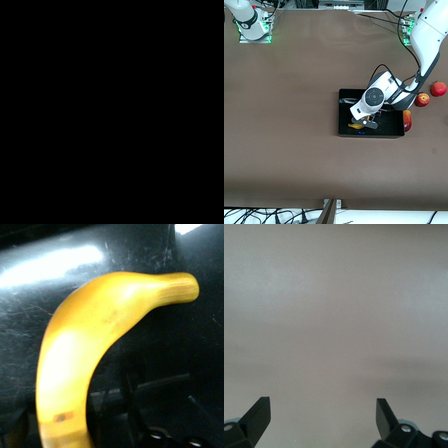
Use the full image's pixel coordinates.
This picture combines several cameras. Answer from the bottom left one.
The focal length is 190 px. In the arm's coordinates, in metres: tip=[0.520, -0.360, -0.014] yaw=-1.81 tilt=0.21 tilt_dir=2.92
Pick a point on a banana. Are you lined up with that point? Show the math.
Banana: pixel (79, 368)
Spot straight below the gripper: (78, 412)
Offset right in the picture ~ 0.004 m
Offset up in the picture ~ 0.062 m
Picture right, in the arm's axes = (cos(yaw), sin(yaw)) = (cos(-1.81), sin(-1.81)) = (-0.237, -0.972)
Picture up, in the arm's axes = (-sin(yaw), cos(yaw)) = (0.972, -0.237)
Move = offset right * picture right + offset up * picture up = 0.004 * (-0.237, -0.972) + 0.062 * (0.972, -0.237) = (0.059, -0.019) m
New position = tip + move = (0.520, -0.360) + (0.059, -0.019) = (0.579, -0.379) m
Length of the move = sqrt(0.059**2 + (-0.019)**2) = 0.062 m
Lined up (within 0.02 m)? 0.062 >= 0.02, so no
